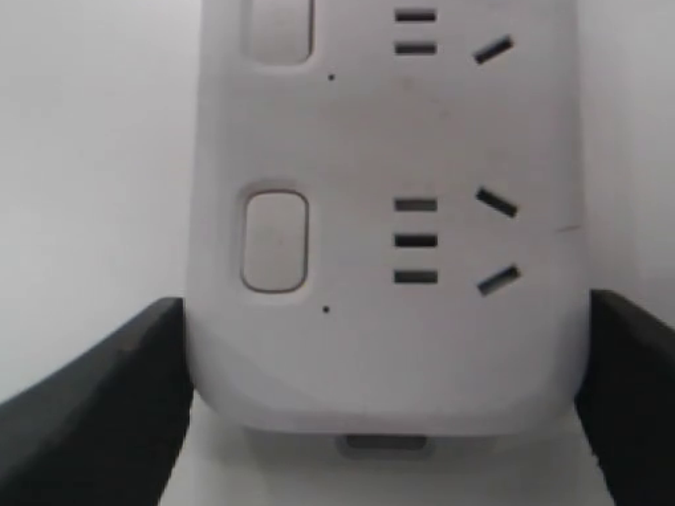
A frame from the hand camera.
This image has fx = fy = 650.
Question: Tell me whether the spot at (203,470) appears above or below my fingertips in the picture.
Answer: below

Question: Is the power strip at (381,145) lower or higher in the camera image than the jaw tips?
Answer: higher

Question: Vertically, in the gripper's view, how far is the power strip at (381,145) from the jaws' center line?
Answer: up 1.6 in

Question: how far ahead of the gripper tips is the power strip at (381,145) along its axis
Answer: 0.4 in

